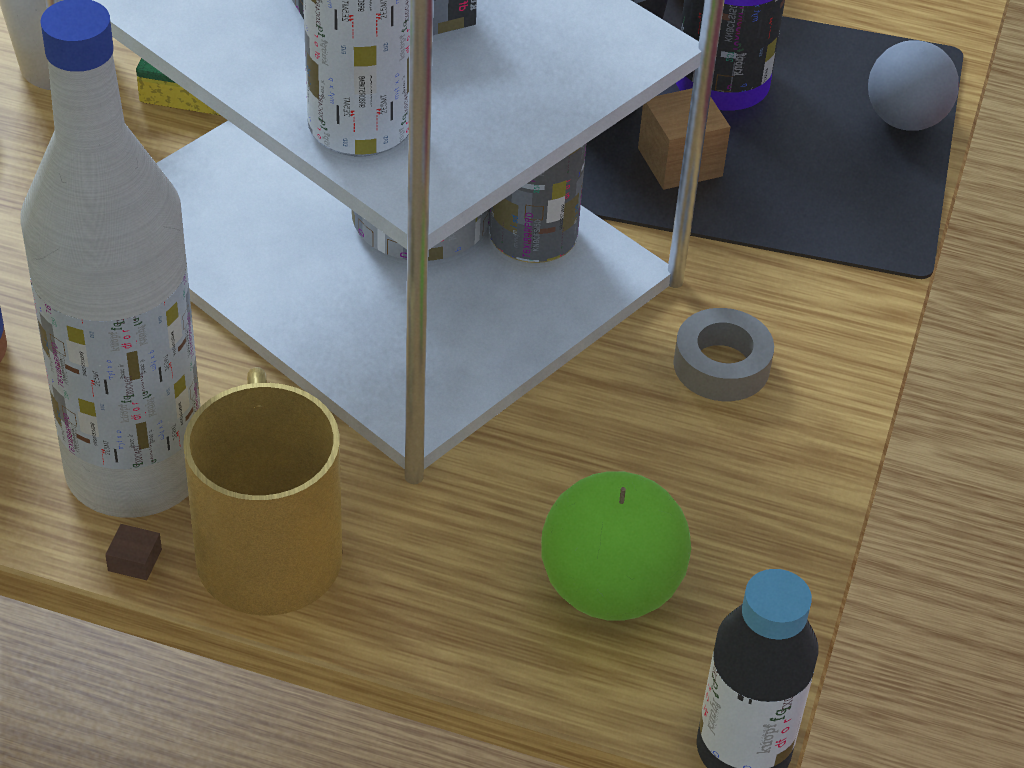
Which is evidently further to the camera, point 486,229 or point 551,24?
point 486,229

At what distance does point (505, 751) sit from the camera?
202.5cm

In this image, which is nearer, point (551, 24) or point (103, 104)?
point (103, 104)

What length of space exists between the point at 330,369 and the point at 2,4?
335 millimetres

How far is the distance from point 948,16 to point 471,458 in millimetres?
518

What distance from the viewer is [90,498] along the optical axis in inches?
44.32

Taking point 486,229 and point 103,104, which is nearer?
point 103,104

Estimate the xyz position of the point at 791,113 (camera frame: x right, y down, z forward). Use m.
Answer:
(0.180, -0.174, 1.372)

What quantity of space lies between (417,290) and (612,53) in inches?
7.27

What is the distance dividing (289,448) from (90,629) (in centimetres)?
105.9

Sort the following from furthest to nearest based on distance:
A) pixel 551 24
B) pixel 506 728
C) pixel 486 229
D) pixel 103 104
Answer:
pixel 486 229 → pixel 551 24 → pixel 506 728 → pixel 103 104

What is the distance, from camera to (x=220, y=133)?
1.324 meters

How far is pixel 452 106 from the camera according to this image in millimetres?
1095

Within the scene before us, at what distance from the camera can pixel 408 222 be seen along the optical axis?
3.327 ft

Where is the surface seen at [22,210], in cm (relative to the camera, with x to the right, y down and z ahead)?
(-23.2, -8.2, 101.2)

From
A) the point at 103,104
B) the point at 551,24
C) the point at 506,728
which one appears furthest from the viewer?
the point at 551,24

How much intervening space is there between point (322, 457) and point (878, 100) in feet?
1.528

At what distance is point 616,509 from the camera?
1.058 metres

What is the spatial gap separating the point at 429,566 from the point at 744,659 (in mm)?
211

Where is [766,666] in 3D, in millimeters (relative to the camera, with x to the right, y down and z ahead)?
(116, 128, 968)

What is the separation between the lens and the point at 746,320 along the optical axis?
4.009 ft

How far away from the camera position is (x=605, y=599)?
1.059 meters

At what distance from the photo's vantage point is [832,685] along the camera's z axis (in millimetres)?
2093
